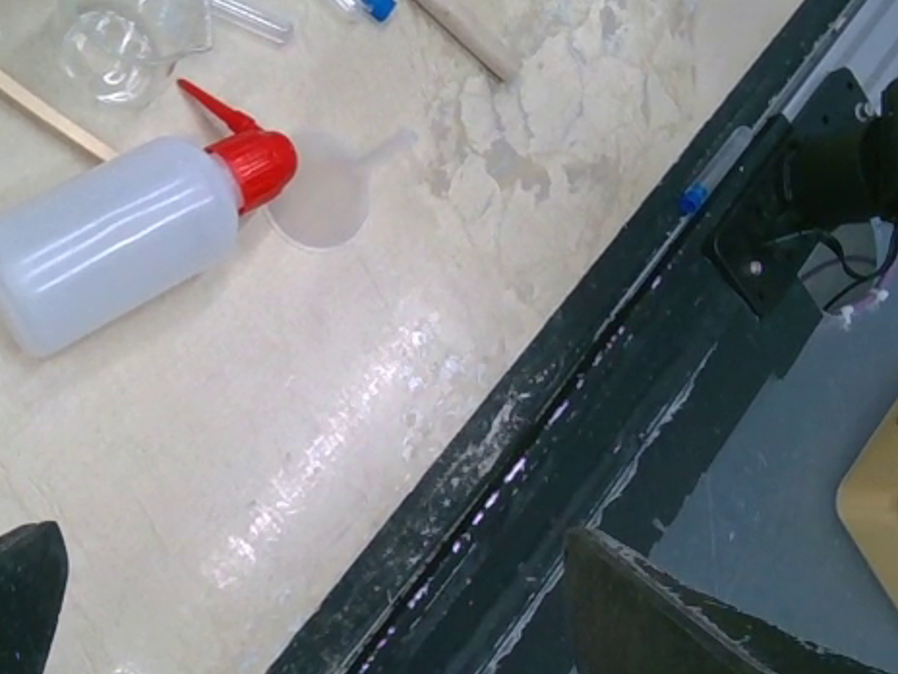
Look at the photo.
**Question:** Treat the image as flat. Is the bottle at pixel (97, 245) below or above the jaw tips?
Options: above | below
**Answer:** above

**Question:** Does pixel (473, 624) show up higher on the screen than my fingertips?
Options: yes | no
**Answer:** no

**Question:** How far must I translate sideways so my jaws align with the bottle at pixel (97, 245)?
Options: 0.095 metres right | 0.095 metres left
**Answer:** 0.095 metres left

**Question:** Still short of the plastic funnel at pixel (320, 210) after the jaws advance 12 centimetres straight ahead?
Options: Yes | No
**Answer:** Yes

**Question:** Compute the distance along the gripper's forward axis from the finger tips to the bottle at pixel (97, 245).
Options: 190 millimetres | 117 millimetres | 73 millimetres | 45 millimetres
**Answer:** 190 millimetres

